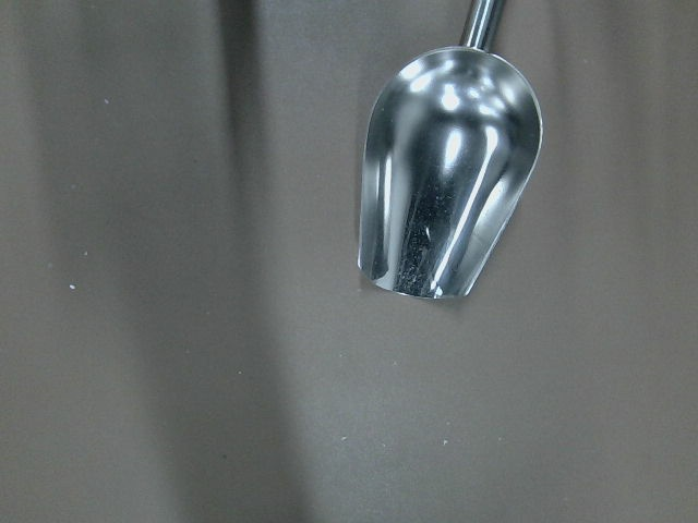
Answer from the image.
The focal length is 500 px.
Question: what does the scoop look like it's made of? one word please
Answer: metal

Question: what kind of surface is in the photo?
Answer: it's a plain grey-brown surface with a few tiny light specks on it.

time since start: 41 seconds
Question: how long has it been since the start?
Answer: it's been 41 seconds since the start.

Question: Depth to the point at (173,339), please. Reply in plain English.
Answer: 12.8 in, roughly.

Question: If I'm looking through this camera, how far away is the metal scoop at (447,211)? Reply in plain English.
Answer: Its depth is about 11.8 in.

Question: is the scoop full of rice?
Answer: no, the scoop is empty

